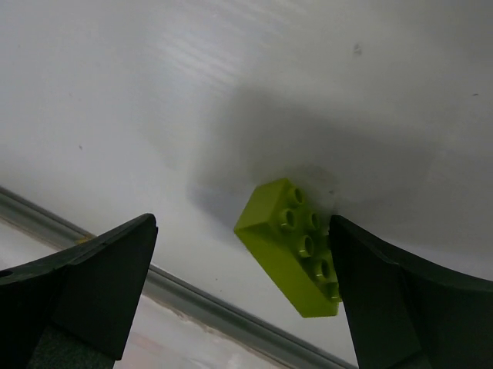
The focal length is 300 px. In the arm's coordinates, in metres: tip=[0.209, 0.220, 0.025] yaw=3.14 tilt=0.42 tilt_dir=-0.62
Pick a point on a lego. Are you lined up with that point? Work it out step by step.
Lego: pixel (281, 231)
Going straight down, the gripper lands at: (251, 203)
Gap right in the image ≈ 0.024 m
Gap up in the image ≈ 0.016 m (measured parallel to the ground, though from here the point appears below the landing spot)
Image right, in the arm's axes = (cos(yaw), sin(yaw)) = (cos(3.14), sin(3.14)) = (-1.000, 0.002)
Image up, in the arm's axes = (-sin(yaw), cos(yaw)) = (-0.002, -1.000)
Move = gap right × image right + gap up × image up = 0.024 × (-1.000, 0.002) + 0.016 × (-0.002, -1.000) = (-0.024, -0.016) m
New position = tip + move = (0.209, 0.220) + (-0.024, -0.016) = (0.185, 0.204) m
Length of the move = √((-0.024)² + (-0.016)²) = 0.029 m
Lined up (within 0.02 m)? 0.029 ≥ 0.02, so no
